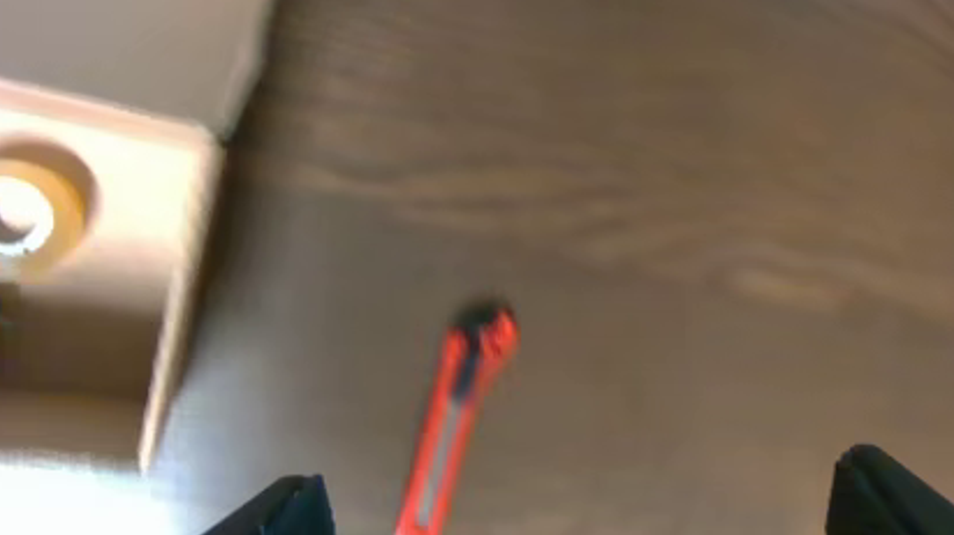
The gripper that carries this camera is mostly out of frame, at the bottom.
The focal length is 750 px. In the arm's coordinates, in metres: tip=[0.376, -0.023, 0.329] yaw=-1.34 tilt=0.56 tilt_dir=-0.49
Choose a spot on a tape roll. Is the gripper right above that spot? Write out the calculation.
Tape roll: at (10, 207)
Spot straight below the gripper: (318, 305)
Error right in the picture: about -0.140 m
Error up in the picture: about 0.049 m
Picture right, in the arm's axes = (cos(yaw), sin(yaw)) = (cos(-1.34), sin(-1.34)) = (0.229, -0.973)
Picture up, in the arm's axes = (-sin(yaw), cos(yaw)) = (0.973, 0.229)
Move = error right * picture right + error up * picture up = -0.140 * (0.229, -0.973) + 0.049 * (0.973, 0.229) = (0.016, 0.147) m
Goal = tip + move = (0.376, -0.023) + (0.016, 0.147) = (0.392, 0.124) m
Distance to move = sqrt(0.016^2 + 0.147^2) = 0.148 m
Lined up (within 0.02 m)? 0.148 >= 0.02, so no
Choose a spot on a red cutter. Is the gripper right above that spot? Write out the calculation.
Red cutter: at (478, 348)
Spot straight below the gripper: (318, 305)
Error right in the picture: about 0.087 m
Error up in the picture: about -0.026 m
Picture right, in the arm's axes = (cos(yaw), sin(yaw)) = (cos(-1.34), sin(-1.34)) = (0.229, -0.973)
Picture up, in the arm's axes = (-sin(yaw), cos(yaw)) = (0.973, 0.229)
Move = error right * picture right + error up * picture up = 0.087 * (0.229, -0.973) + (-0.026) * (0.973, 0.229) = (-0.005, -0.091) m
Goal = tip + move = (0.376, -0.023) + (-0.005, -0.091) = (0.371, -0.114) m
Distance to move = sqrt((-0.005)^2 + (-0.091)^2) = 0.091 m
Lined up (within 0.02 m)? 0.091 >= 0.02, so no
